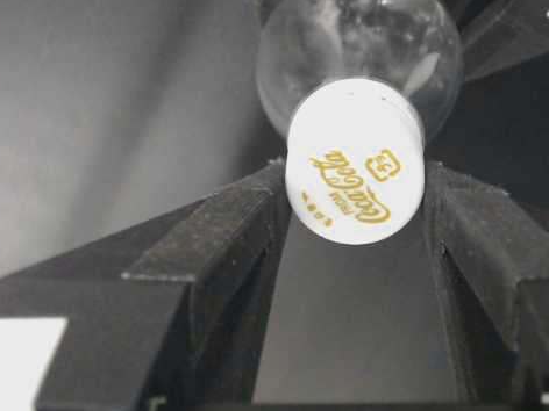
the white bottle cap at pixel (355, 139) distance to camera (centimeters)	15
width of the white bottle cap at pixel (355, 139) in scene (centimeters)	3
